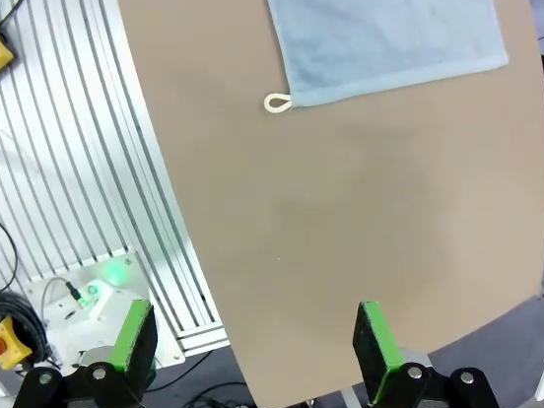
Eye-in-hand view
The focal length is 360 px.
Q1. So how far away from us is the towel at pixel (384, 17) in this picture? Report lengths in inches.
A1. 14.9

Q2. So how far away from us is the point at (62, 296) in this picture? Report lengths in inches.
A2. 20.9

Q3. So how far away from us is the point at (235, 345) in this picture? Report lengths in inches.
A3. 18.7

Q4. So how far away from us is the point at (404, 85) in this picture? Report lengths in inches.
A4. 16.0

